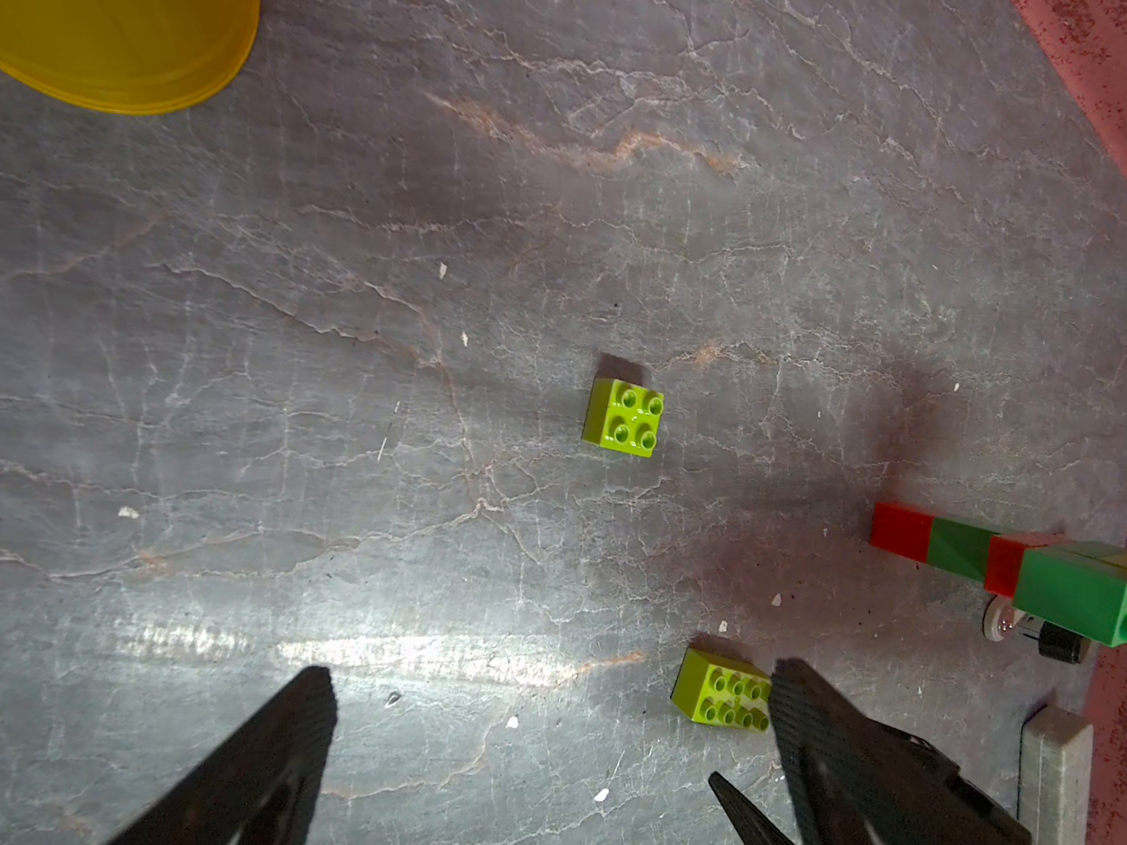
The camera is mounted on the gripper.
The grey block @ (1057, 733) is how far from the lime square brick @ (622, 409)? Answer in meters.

~0.645 m

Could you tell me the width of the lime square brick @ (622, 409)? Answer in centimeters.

~3.6 cm

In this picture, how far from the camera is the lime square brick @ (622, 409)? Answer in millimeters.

~231 mm

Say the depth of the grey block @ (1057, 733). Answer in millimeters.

~499 mm

